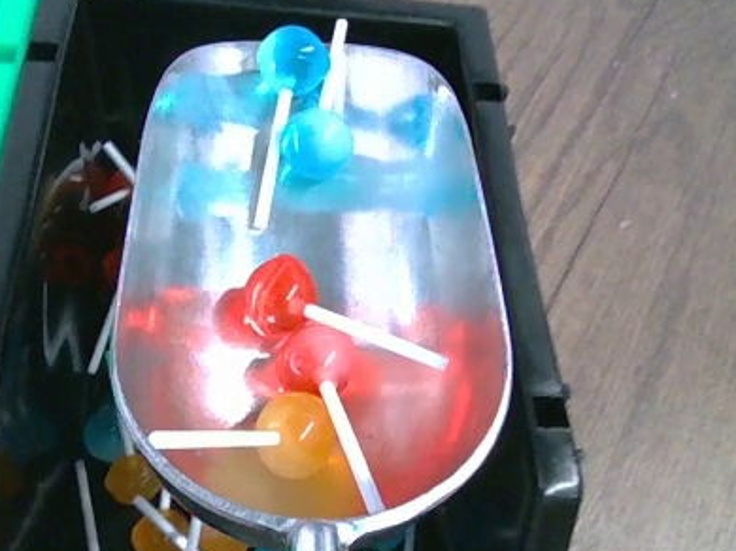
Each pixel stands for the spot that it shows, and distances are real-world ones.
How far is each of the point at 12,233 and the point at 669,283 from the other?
0.22 metres

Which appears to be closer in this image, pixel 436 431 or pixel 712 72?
pixel 436 431

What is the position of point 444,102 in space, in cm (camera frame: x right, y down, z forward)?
(1.4, -3.3, 14.6)

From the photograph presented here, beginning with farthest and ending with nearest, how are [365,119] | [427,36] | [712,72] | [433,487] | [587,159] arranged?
[712,72]
[587,159]
[427,36]
[365,119]
[433,487]

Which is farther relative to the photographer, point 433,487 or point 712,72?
point 712,72

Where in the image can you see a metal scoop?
(410, 233)

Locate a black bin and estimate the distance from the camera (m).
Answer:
[535, 448], 0.142 m

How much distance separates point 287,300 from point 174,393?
0.02 m

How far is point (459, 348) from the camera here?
115mm

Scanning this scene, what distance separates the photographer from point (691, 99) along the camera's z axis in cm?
33.7

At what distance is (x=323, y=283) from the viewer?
4.80 inches

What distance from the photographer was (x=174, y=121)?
5.41 inches

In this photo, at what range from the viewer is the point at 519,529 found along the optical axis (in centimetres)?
14.2

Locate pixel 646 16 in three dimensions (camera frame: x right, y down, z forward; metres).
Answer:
(0.129, -0.120, 0.365)

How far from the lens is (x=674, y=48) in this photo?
13.97 inches

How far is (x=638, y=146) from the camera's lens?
1.032 ft

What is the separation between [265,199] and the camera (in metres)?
0.13

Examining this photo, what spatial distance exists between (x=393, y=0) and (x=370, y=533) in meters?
0.16

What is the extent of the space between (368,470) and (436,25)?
142mm
